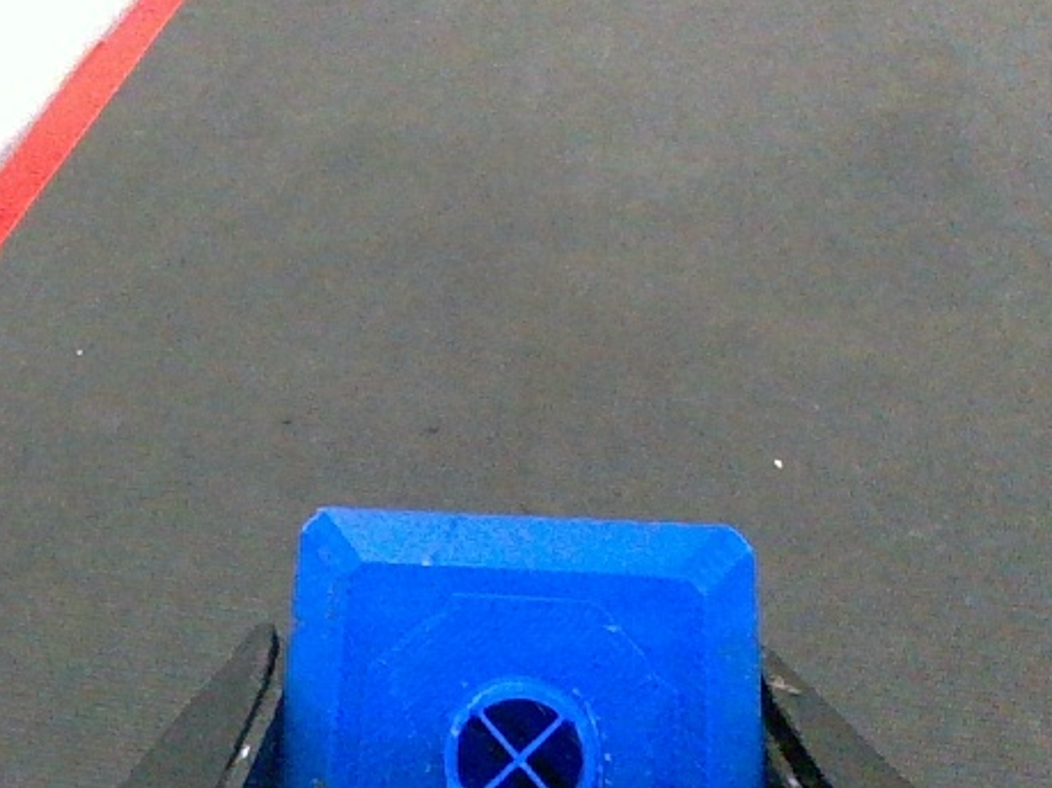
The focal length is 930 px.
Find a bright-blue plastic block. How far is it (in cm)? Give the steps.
Location: (521, 747)
Edges: (285, 731), (762, 731)
Apparent size = 762 − 285 = 477 px
Real size ≈ 4.1 cm
Depth = focal length × real size ÷ apparent size = 930 × 4.1 ÷ 477 = 8.0 cm
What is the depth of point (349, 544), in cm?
8.5
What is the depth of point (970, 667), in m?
0.33
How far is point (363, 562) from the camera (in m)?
0.08
